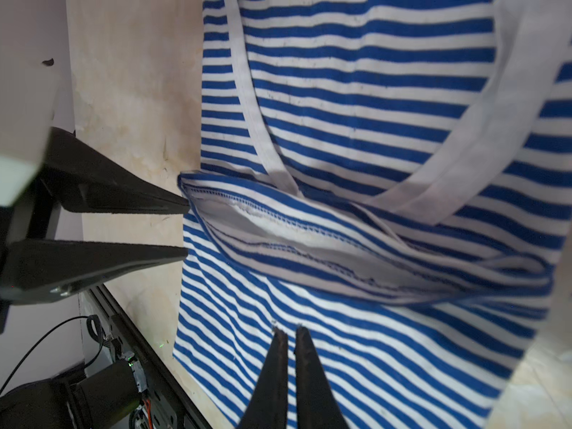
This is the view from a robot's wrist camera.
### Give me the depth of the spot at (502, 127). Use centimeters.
I'd estimate 8.6 centimeters.

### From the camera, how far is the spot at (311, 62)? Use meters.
Depth: 0.126 meters.

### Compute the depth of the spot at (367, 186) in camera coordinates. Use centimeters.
I'd estimate 11.9 centimeters.

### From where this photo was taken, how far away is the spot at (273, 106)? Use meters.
The camera is 0.144 meters from the spot at (273, 106).

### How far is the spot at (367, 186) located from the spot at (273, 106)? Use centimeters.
I'd say 7.3 centimeters.

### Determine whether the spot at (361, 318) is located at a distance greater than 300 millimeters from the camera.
no

